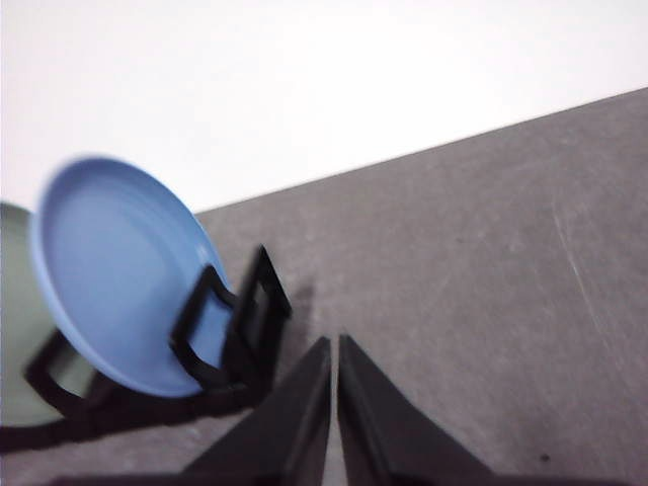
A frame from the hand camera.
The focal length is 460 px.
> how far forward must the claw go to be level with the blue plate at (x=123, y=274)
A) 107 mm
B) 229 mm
B
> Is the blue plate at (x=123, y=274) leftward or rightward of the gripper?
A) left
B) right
A
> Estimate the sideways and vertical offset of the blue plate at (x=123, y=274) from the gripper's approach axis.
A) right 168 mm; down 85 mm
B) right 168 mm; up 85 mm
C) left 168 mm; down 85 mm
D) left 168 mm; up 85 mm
C
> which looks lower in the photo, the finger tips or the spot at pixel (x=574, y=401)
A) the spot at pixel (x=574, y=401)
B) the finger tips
A
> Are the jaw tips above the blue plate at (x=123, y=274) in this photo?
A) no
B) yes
A
